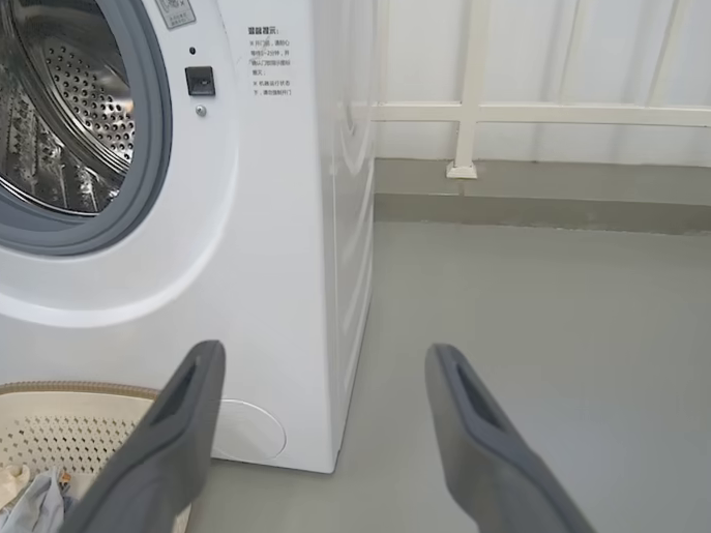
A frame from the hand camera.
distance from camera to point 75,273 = 50.2 cm.
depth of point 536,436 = 66.4 cm.
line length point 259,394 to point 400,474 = 20.7 cm.
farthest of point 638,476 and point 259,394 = Point 638,476.
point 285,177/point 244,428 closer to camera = Point 285,177.
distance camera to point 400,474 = 61.0 cm.
